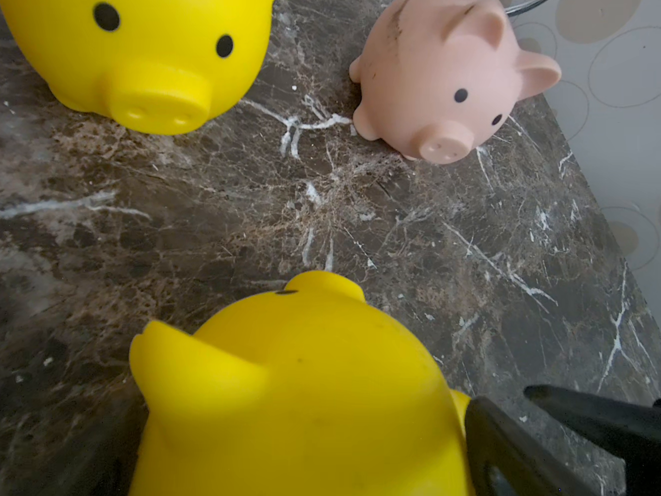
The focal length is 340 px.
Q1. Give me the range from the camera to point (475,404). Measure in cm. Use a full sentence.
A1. In this image, the depth of point (475,404) is roughly 10 cm.

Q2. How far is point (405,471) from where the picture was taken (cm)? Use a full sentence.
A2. From where the picture was taken, point (405,471) is about 8 cm away.

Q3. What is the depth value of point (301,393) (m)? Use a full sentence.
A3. Looking through the camera, point (301,393) is about 0.07 m away.

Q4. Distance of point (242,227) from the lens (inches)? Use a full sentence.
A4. In camera coordinates, point (242,227) has a depth of 7 in.

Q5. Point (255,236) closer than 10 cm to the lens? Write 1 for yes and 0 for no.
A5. 0

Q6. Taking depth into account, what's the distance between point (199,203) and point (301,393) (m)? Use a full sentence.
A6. The actual distance between point (199,203) and point (301,393) is close to 0.13 m.

